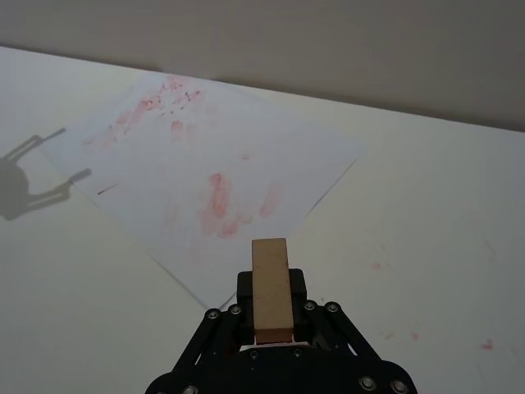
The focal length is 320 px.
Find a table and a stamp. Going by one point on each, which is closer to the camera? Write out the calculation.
Table: at (386, 268), depth ~ 23.8 cm
Stamp: at (271, 287), depth ~ 15.1 cm
Depths: 15.1 < 23.8
Closer to the camera: stamp
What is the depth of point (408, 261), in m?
0.239
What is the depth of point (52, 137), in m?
0.348
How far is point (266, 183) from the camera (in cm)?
29.2
